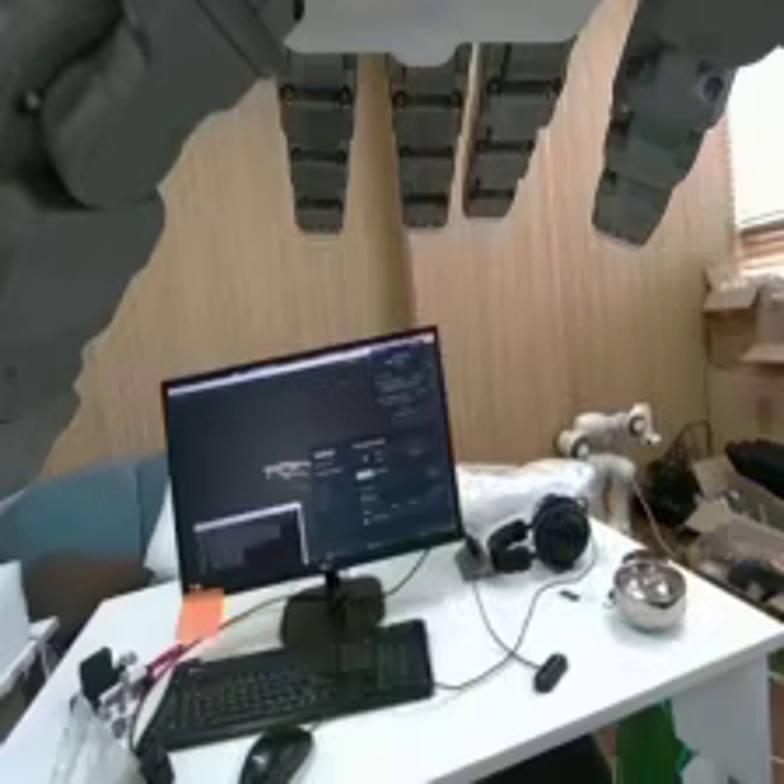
Input: The mouse and the shiny round pot: which of them is farther from the lens?
Output: Farther: the shiny round pot
Input: Work out how far the monitor is from the camera's viewpoint.
Output: The depth is 93.2 cm.
Input: How long would the monitor be if I held it up to a ruler?
Output: Somewhere around 54.0 cm.
Input: Does the shiny round pot surpass 20 cm in width? Answer yes or no.
Output: no
Input: The white table and the keyboard: which of them is farther from the lens?
Output: The keyboard is further away.
